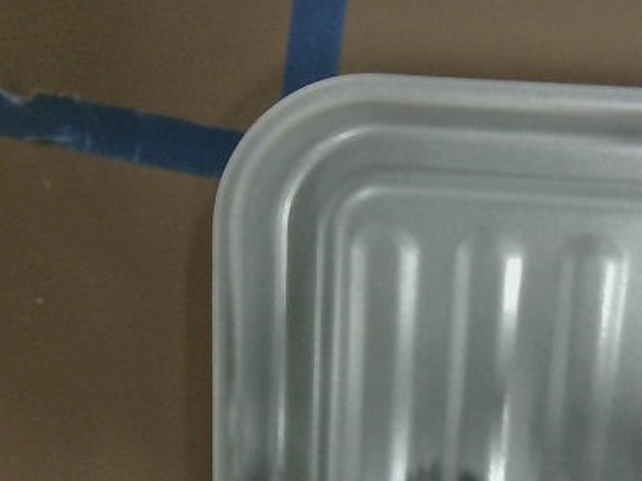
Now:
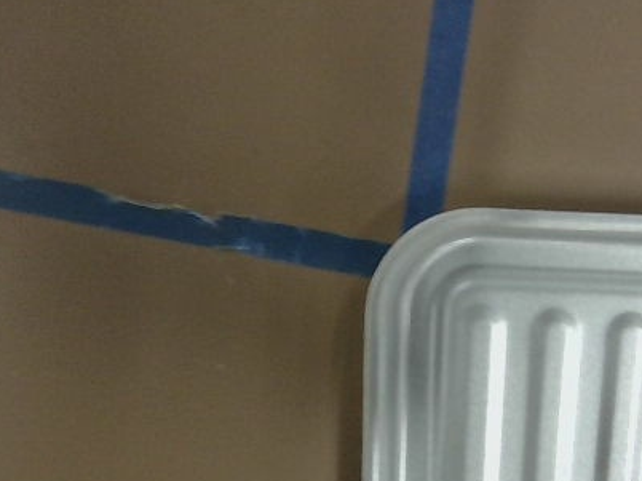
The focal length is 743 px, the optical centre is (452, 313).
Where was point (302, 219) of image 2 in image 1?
[141, 100]
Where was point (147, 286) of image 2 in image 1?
out of view
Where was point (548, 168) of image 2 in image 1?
[478, 28]
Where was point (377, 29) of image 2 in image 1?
out of view
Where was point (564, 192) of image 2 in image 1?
[500, 63]
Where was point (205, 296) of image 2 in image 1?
[16, 205]
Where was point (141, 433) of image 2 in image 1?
out of view
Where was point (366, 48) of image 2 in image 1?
out of view
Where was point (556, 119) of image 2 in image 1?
out of view
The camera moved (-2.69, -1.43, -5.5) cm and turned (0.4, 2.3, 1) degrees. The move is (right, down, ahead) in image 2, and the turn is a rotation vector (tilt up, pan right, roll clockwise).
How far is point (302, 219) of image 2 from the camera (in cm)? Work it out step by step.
Match in image 1: (141, 100)
Lens distortion: small
Corrected for the turn = (141, 100) rotated by (-0.4, -2.3, -1) degrees = (102, 108)
Parallax in x = 102 - 302 = -200 px
Pixels from centre = 102 - 452 = -350 px
Depth = (focal length × move right - pixels from centre × move ahead) / parallax = (743 × (-2.69) - (-350) × (-5.5)) / (-200) = (-1998.67 - 1925) / (-200) = -3923.67 / (-200) = 19.6 cm
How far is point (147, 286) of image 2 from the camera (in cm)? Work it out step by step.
Match in image 1: out of view, so can't triangulate
Depth ≈ 19.9 cm
